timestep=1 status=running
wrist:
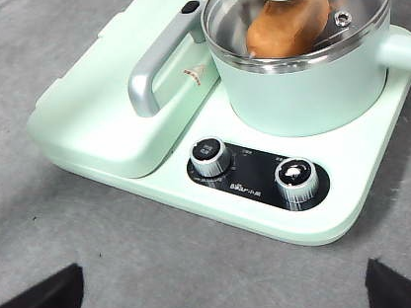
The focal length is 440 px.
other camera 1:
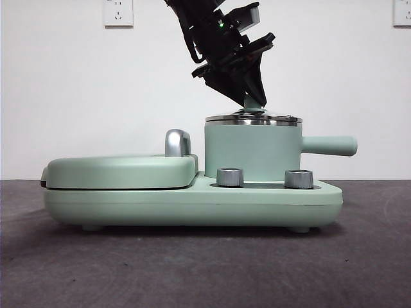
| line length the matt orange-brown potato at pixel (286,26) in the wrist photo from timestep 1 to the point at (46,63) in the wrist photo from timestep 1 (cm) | 46 |
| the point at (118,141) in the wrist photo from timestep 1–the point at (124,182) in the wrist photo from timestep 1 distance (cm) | 4 |
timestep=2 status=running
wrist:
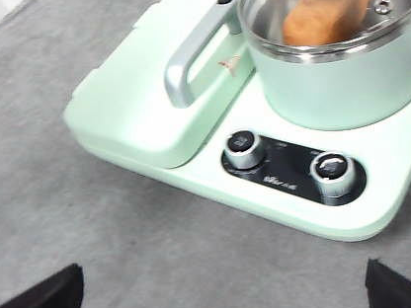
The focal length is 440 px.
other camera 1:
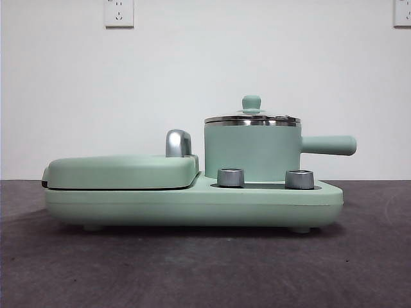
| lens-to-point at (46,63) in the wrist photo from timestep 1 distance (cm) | 71 |
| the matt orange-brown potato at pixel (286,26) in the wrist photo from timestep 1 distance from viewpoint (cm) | 37 |
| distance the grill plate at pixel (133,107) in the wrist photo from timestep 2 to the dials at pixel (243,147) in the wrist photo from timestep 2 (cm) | 13 |
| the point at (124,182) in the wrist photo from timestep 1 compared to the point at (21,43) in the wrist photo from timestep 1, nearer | point at (124,182) in the wrist photo from timestep 1 |
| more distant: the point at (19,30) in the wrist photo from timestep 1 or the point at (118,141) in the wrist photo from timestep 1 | point at (19,30) in the wrist photo from timestep 1 |
